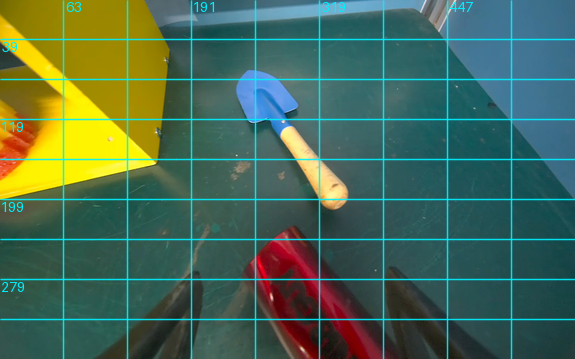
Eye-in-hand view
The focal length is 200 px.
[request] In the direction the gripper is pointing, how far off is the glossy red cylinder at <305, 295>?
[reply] ~0.3 inches
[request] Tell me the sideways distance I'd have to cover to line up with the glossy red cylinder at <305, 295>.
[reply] right: 0.4 inches
